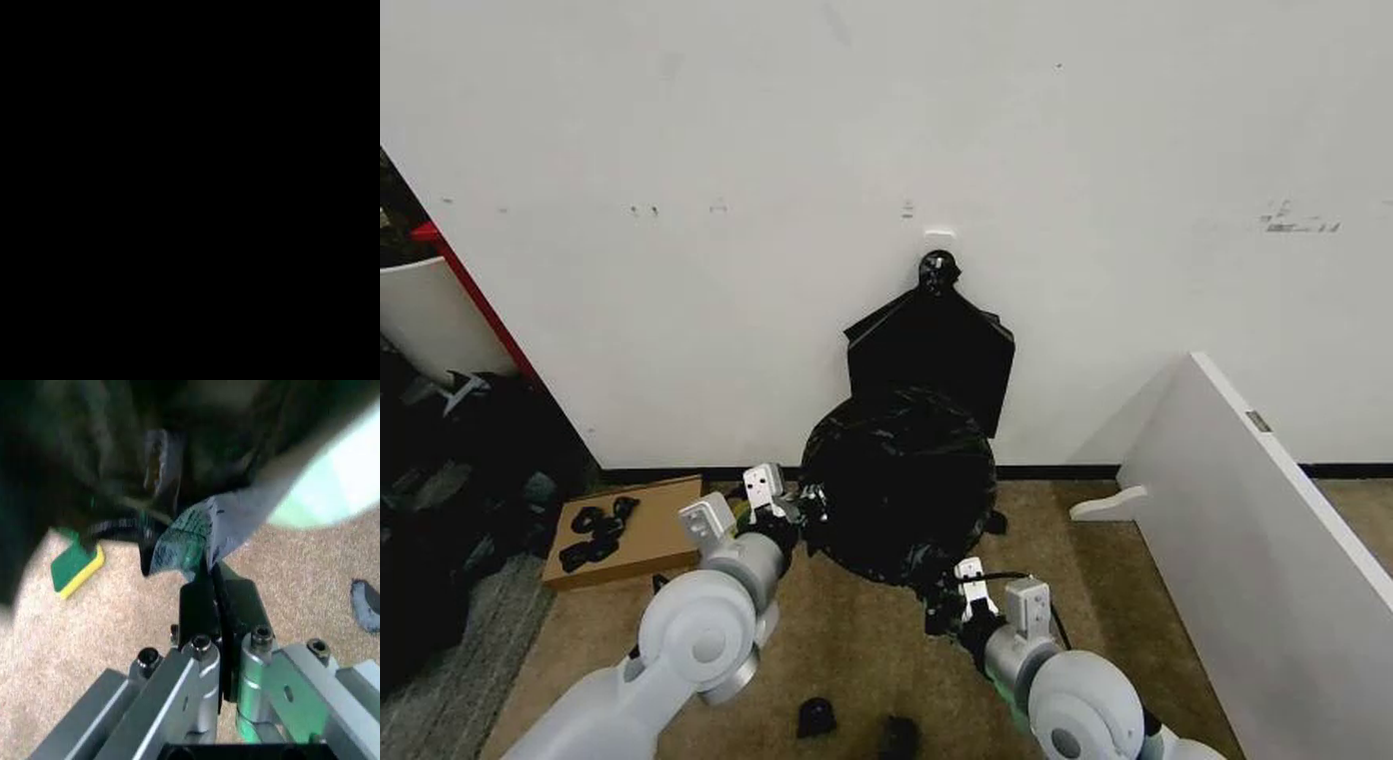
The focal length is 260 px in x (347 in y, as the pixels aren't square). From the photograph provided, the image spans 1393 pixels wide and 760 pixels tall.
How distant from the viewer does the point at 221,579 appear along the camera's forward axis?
0.12 meters

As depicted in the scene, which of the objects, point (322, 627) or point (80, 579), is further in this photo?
point (80, 579)

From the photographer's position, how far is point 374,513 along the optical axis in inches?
16.30

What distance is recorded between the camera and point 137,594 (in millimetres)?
505

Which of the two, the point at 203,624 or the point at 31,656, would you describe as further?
the point at 31,656

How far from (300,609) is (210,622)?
1.119ft

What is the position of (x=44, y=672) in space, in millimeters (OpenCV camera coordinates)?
(-290, 153, 507)

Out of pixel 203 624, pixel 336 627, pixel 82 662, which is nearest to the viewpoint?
pixel 203 624

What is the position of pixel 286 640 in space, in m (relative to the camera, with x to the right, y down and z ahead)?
(0.145, 0.079, 0.389)

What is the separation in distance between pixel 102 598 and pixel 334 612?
41.8 centimetres

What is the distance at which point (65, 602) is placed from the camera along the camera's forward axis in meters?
0.55

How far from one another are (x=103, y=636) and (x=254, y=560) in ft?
0.99

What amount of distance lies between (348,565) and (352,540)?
3.5 centimetres

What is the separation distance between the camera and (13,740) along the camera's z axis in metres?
0.47

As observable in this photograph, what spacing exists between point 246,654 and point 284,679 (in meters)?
0.01

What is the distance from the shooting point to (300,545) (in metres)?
0.43

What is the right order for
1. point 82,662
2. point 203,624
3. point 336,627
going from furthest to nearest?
point 82,662 > point 336,627 > point 203,624

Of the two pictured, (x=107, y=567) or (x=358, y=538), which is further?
(x=107, y=567)

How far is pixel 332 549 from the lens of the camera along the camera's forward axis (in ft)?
1.36

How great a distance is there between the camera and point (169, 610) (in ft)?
1.55

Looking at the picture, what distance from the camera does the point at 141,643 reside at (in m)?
0.47

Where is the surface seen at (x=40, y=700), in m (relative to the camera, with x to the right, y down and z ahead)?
(-0.287, 0.188, 0.488)

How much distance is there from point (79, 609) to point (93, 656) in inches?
3.68
